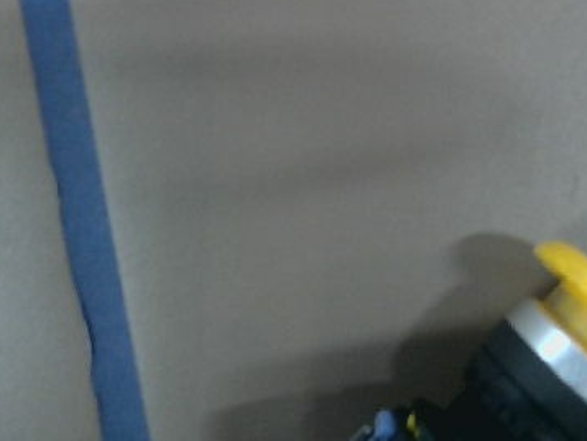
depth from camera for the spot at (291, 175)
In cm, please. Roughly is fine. 16
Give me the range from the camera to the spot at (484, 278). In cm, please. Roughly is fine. 16
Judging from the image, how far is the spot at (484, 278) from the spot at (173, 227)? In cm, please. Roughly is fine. 6
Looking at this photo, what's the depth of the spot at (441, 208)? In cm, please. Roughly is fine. 16
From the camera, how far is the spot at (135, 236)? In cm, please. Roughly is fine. 16
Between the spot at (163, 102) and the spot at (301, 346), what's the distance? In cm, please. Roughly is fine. 6
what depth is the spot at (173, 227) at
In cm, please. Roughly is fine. 16
